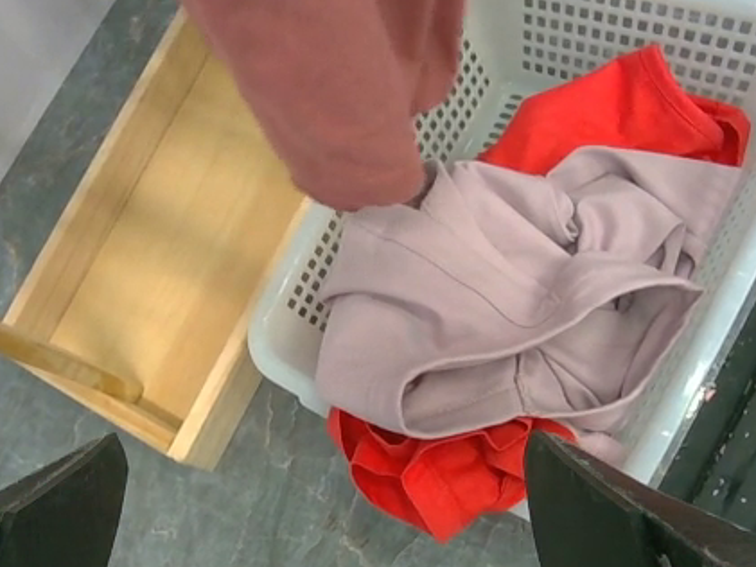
Which horizontal side of the robot's hand does the red garment near [437, 485] occupy in the photo? Format: JSON -> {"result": "right"}
Horizontally speaking, would a leftward step take the gripper away from the white basket near [753, 47]? Format: JSON -> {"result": true}
Does forward motion of 3 inches put the gripper's fingertips on the near side of the point level with the red garment near [437, 485]? Format: JSON -> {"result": true}
Looking at this image, if the gripper moves 6 inches forward, will the fingertips travel beyond the white basket near [753, 47]? Format: JSON -> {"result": false}
